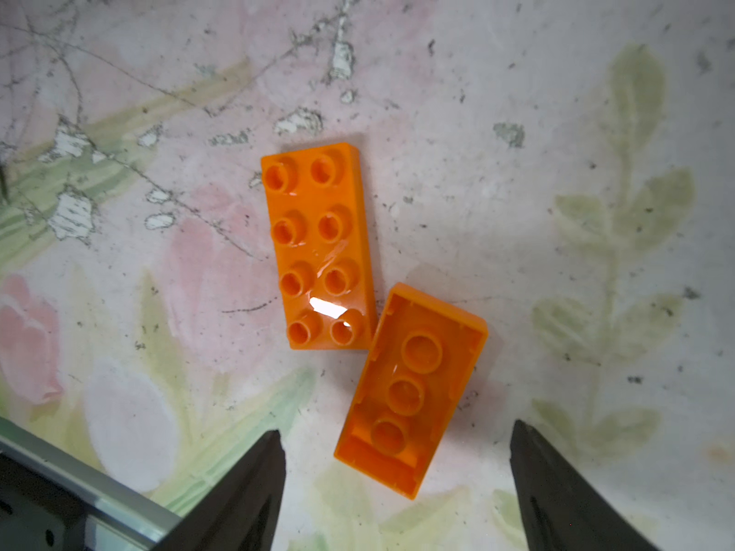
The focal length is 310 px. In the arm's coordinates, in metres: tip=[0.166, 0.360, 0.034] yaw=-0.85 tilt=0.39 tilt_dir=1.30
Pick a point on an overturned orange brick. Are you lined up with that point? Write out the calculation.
Overturned orange brick: at (413, 391)
Going straight down, the gripper lands at: (404, 425)
Gap right in the picture ≈ 0.003 m
Gap up in the picture ≈ 0.011 m
Picture right, in the arm's axes = (cos(yaw), sin(yaw)) = (cos(-0.85), sin(-0.85)) = (0.660, -0.751)
Picture up, in the arm's axes = (-sin(yaw), cos(yaw)) = (0.751, 0.660)
Move = gap right · picture right + gap up · picture up = 0.003 · (0.660, -0.751) + 0.011 · (0.751, 0.660) = (0.010, 0.005) m
Target = tip + move = (0.166, 0.360) + (0.010, 0.005) = (0.176, 0.365) m
Distance to move = √(0.010² + 0.005²) = 0.011 m
Lined up (within 0.02 m)? 0.011 < 0.02, so yes
